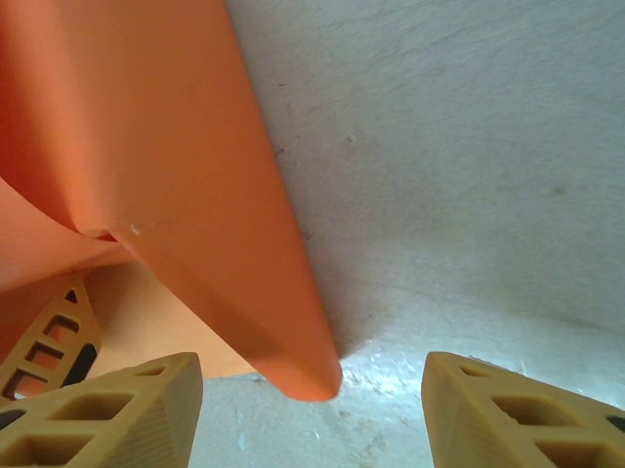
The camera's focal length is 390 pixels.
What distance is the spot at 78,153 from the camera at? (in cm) 8.1 centimetres.
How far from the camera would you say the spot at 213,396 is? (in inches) 6.8 inches.
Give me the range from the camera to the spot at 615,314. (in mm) 98 millimetres.
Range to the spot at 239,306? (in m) 0.096 metres.
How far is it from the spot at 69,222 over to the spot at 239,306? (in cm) 4.2 centimetres.
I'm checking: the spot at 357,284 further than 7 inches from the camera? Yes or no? No.
